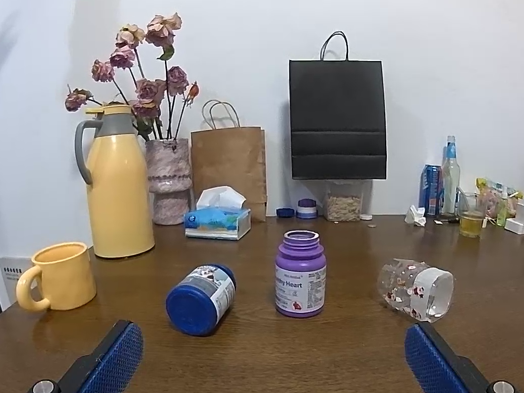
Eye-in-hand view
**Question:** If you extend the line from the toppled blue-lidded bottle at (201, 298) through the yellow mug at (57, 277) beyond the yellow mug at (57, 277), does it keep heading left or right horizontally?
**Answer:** Left.

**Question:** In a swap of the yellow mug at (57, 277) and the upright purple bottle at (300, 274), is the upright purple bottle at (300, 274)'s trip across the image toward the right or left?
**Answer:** Left.

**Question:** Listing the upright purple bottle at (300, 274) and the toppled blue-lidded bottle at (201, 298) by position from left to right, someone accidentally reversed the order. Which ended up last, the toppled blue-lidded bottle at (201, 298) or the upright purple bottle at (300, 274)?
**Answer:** The toppled blue-lidded bottle.

